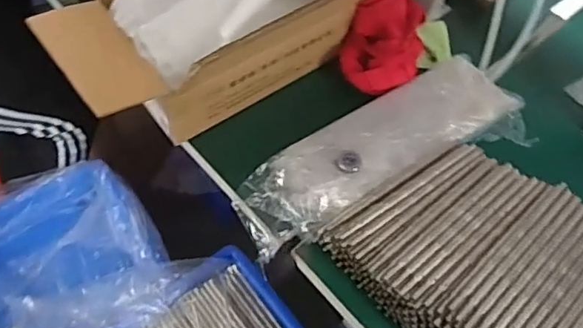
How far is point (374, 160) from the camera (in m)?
0.696
